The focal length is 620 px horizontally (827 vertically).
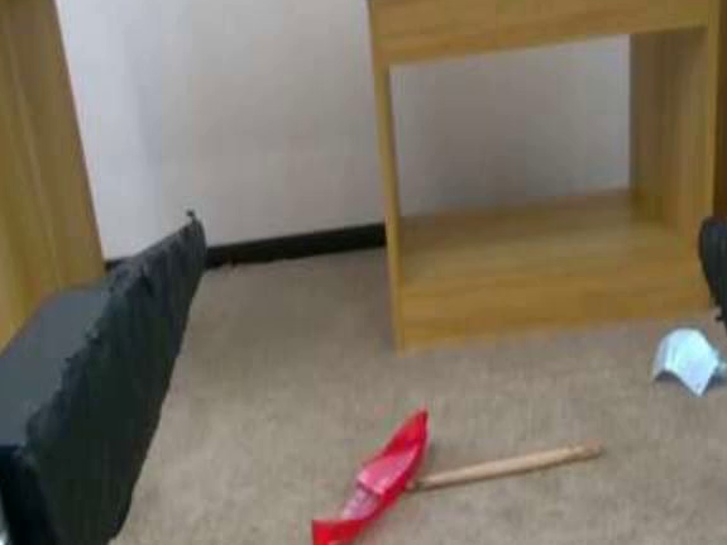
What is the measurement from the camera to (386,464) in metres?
0.813

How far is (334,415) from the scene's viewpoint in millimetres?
988

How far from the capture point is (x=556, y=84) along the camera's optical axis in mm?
1468

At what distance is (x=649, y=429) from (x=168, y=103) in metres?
1.255

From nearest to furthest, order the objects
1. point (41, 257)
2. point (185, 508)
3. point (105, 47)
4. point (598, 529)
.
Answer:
point (598, 529) → point (185, 508) → point (41, 257) → point (105, 47)

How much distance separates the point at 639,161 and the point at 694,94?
29.2 centimetres

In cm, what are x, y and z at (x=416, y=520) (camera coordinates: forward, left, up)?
(76.9, -6.9, -23.4)

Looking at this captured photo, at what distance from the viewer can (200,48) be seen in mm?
1527

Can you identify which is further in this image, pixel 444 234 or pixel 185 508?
pixel 444 234

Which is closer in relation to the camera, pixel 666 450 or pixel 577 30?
pixel 666 450

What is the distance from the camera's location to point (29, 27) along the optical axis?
46.14 inches

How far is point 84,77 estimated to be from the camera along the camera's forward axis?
1566 millimetres

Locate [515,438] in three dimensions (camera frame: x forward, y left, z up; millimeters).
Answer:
(865, -220, -179)

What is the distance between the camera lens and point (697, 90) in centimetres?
102.1

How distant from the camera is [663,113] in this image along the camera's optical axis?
1171 mm

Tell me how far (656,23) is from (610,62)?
48.9 centimetres

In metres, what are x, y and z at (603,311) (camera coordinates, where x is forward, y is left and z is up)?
(1.094, -0.446, -0.055)

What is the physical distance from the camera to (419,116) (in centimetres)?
151.4

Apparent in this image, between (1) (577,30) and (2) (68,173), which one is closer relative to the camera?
(1) (577,30)

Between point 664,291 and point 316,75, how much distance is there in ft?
2.940

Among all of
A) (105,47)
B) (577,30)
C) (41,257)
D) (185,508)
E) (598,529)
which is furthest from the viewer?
(105,47)

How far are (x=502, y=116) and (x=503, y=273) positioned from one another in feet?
1.606

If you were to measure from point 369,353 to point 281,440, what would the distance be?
0.243 meters
